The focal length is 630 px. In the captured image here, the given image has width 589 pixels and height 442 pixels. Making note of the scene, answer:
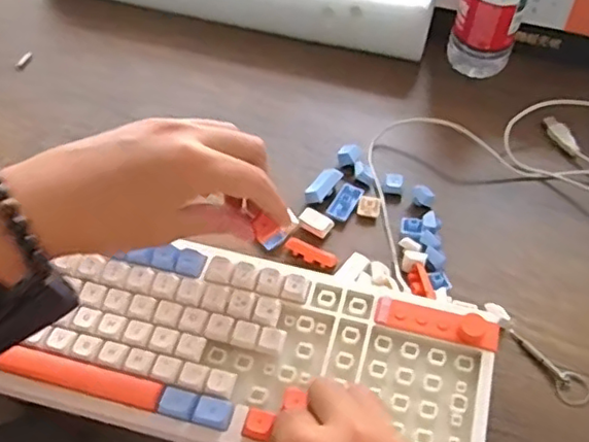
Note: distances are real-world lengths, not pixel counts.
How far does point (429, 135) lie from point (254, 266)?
24.7cm

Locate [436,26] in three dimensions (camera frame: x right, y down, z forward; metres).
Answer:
(0.157, -0.216, 0.693)

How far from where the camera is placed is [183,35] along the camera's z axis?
718 mm

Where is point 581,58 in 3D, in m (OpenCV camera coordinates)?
(0.311, -0.176, 0.669)

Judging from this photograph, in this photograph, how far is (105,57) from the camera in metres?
0.69

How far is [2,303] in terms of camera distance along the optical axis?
0.35 meters

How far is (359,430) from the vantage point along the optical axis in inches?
11.80

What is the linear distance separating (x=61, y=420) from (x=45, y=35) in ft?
1.43

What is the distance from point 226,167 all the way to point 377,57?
1.228ft

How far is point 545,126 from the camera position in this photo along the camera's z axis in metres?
0.61

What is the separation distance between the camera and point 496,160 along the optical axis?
0.59 metres

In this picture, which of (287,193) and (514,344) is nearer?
(514,344)

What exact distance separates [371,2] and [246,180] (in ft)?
1.12

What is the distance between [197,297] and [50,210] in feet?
0.45

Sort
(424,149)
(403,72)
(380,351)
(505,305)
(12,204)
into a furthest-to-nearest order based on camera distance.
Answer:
1. (403,72)
2. (424,149)
3. (505,305)
4. (380,351)
5. (12,204)

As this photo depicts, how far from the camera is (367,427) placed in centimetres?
30.3

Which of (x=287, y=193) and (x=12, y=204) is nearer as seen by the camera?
(x=12, y=204)

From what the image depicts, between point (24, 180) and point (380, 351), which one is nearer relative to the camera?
point (24, 180)

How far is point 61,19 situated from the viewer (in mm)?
726

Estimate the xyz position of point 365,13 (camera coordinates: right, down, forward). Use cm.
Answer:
(7.3, -21.4, 65.0)

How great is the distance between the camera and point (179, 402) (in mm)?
410

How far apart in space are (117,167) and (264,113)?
0.29 meters

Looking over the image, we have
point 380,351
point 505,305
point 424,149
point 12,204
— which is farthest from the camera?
point 424,149
